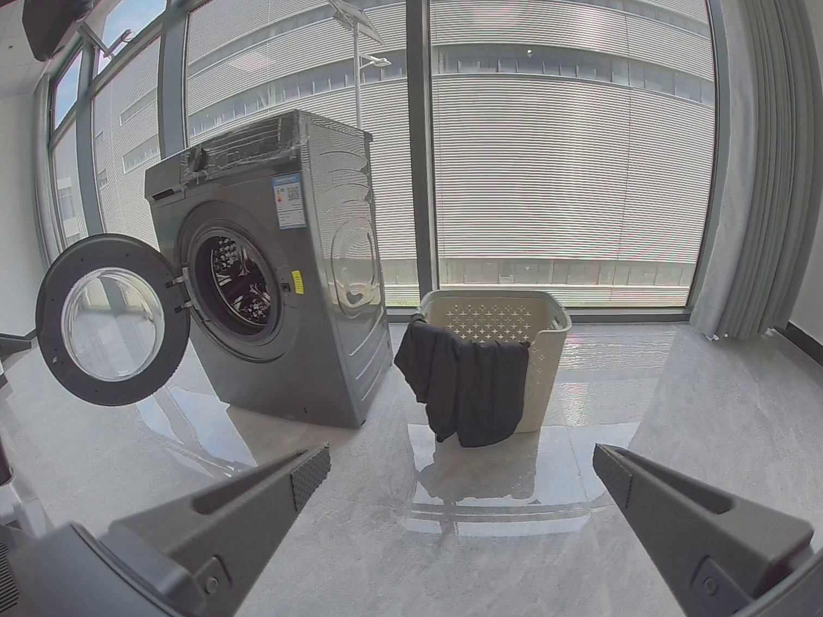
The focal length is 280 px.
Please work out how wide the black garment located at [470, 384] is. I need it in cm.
29.7 cm

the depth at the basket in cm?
86.9 cm

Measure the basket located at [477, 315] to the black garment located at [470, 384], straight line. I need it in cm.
28.4 cm

